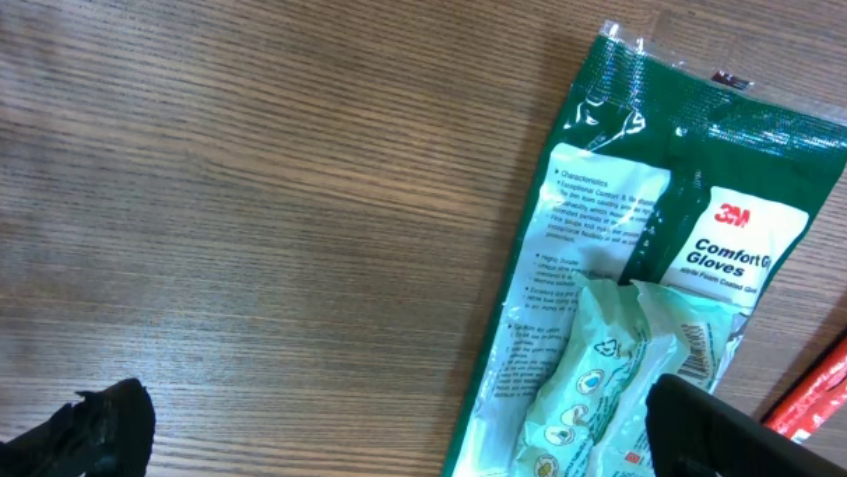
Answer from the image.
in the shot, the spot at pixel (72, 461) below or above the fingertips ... below
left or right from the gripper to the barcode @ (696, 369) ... right
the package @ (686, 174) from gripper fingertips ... 16 cm
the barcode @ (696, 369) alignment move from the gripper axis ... right 12 cm; down 6 cm
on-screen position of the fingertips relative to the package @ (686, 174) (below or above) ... below
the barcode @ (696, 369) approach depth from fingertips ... 7 cm
